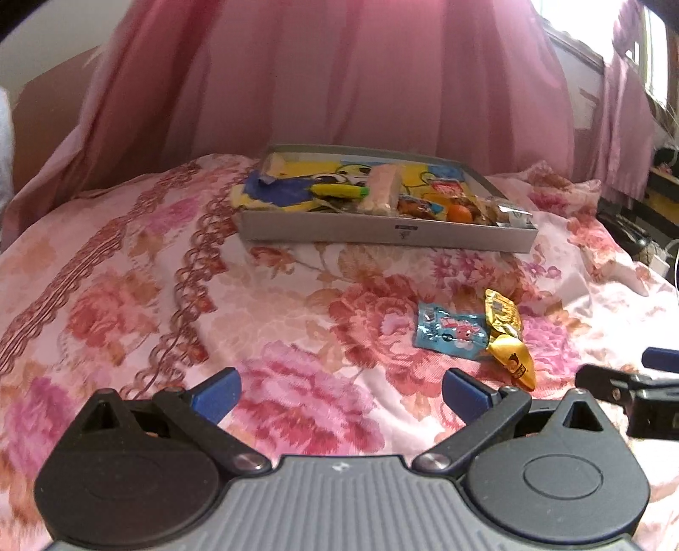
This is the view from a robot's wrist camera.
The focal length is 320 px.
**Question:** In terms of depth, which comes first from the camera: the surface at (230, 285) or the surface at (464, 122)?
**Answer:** surface at (230, 285)

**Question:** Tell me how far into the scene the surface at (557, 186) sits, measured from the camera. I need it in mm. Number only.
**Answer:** 506

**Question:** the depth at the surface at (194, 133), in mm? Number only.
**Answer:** 532

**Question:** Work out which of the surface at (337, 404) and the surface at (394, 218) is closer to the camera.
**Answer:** surface at (337, 404)

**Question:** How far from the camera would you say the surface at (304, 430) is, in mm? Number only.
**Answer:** 199

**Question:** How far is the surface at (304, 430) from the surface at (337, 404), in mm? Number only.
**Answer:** 32

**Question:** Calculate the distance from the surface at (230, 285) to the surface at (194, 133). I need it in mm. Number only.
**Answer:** 448

